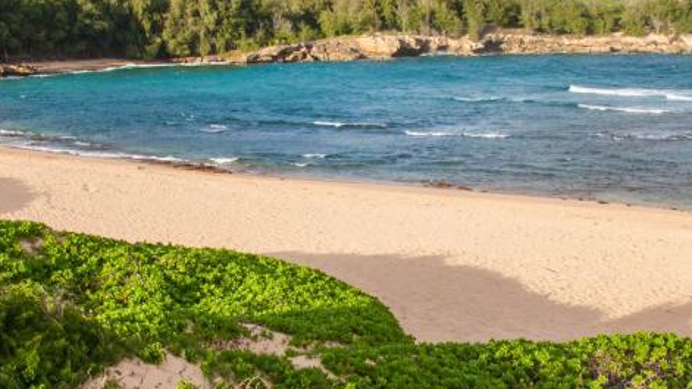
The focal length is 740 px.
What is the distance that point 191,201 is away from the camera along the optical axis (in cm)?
2105

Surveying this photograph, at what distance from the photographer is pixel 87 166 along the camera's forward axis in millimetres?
26353

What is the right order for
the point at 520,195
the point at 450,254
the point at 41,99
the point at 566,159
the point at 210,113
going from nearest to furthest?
1. the point at 450,254
2. the point at 520,195
3. the point at 566,159
4. the point at 210,113
5. the point at 41,99

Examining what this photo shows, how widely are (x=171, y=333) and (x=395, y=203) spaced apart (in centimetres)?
1551

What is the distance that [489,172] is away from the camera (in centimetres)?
2898

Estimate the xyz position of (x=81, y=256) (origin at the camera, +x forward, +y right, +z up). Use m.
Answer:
(8.42, -2.99, -0.69)

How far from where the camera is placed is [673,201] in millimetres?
24055

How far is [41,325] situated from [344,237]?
40.5 feet

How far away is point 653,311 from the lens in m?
13.1

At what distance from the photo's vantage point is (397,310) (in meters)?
12.7

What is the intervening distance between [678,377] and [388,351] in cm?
249

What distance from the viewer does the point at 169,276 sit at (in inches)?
328

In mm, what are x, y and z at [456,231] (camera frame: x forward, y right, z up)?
(18141, 2667, -865)

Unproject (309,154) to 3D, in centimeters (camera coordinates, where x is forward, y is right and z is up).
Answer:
(3326, -166, 182)

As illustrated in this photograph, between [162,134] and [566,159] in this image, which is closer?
[566,159]

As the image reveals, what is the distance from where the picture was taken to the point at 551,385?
626 cm

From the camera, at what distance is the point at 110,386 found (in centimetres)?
490

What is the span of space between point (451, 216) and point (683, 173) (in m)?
12.9

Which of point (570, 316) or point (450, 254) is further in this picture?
point (450, 254)

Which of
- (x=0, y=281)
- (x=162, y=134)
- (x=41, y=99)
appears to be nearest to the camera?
(x=0, y=281)

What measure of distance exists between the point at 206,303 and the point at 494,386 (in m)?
3.26

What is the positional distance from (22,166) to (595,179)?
67.1ft

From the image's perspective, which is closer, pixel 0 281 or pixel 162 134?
pixel 0 281
